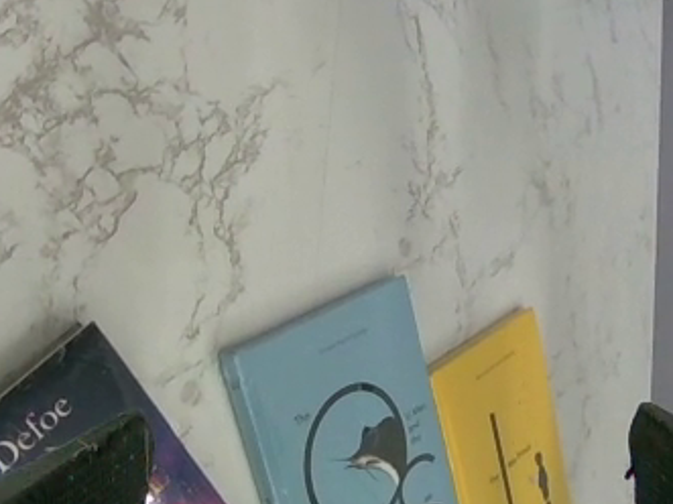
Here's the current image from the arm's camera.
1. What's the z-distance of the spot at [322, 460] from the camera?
445 mm
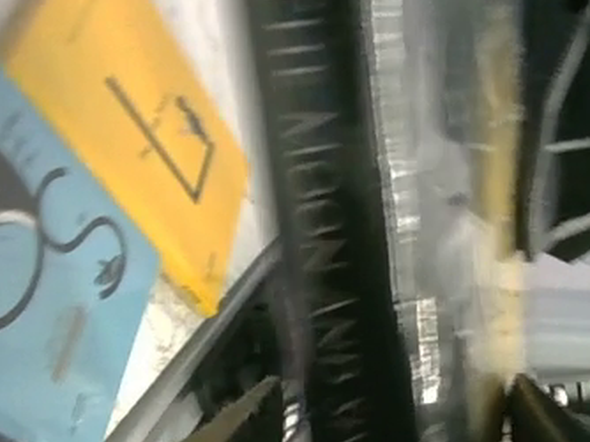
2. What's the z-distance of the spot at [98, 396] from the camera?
375 mm
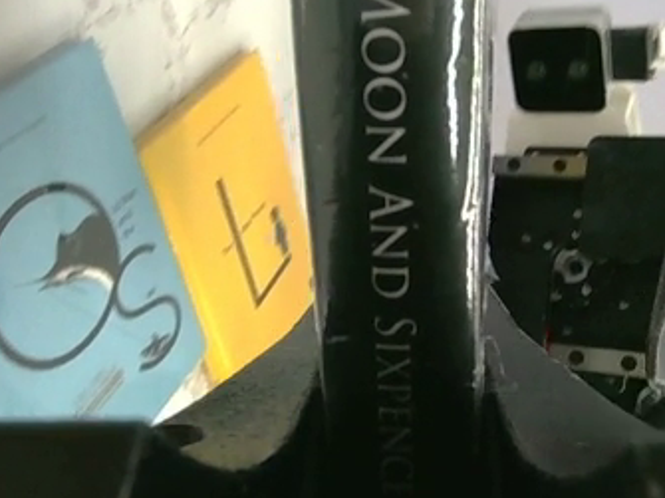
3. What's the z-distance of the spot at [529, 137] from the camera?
337 mm
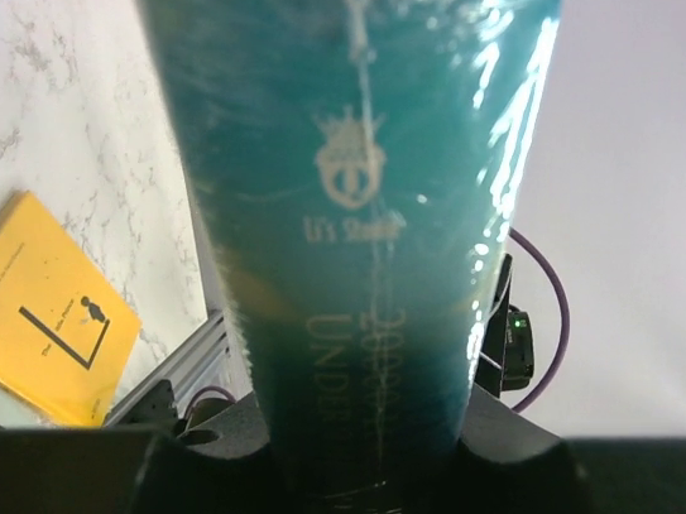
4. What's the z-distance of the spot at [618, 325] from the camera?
775 mm
